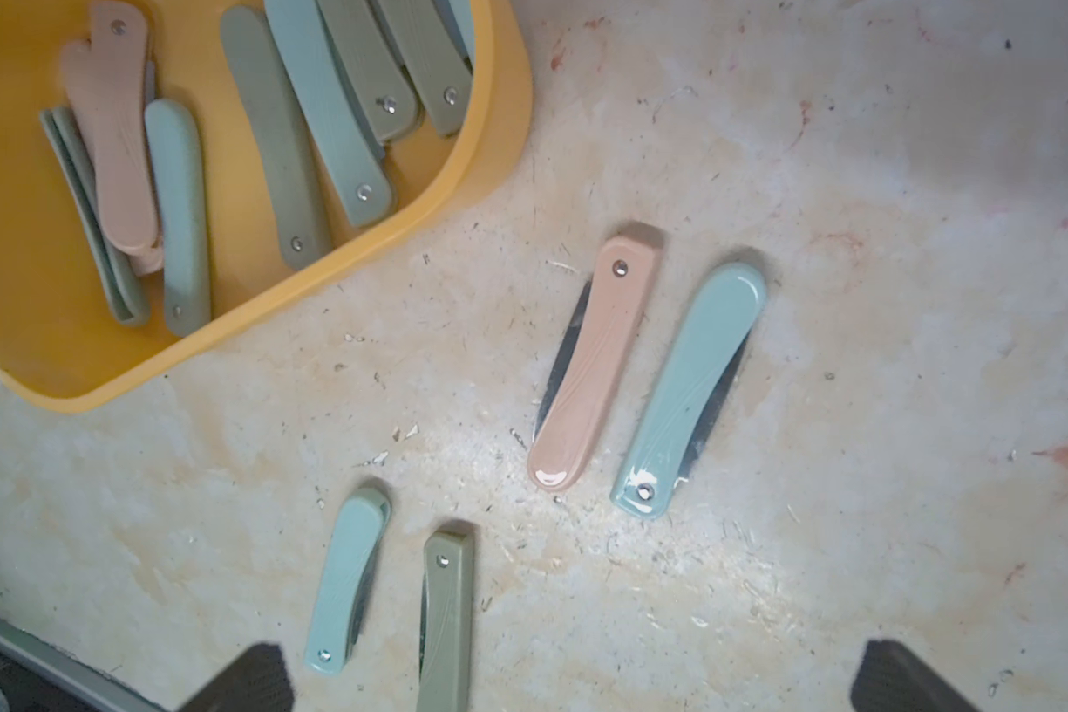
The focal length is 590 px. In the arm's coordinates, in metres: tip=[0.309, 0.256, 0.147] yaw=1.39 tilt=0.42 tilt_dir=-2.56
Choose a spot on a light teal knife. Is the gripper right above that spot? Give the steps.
Light teal knife: at (685, 403)
Spot straight below the gripper: (684, 412)
Offset right in the picture ≈ 0.000 m
Offset up in the picture ≈ 0.003 m
Picture right, in the arm's axes = (cos(yaw), sin(yaw)) = (cos(1.39), sin(1.39)) = (0.180, 0.984)
Picture up, in the arm's axes = (-sin(yaw), cos(yaw)) = (-0.984, 0.180)
Move = offset right × picture right + offset up × picture up = 0.000 × (0.180, 0.984) + 0.003 × (-0.984, 0.180) = (-0.003, 0.001) m
New position = tip + move = (0.309, 0.256) + (-0.003, 0.001) = (0.306, 0.257) m
Distance to move = √((-0.003)² + 0.001²) = 0.003 m
Lined up (within 0.02 m)? 0.003 < 0.02, so yes
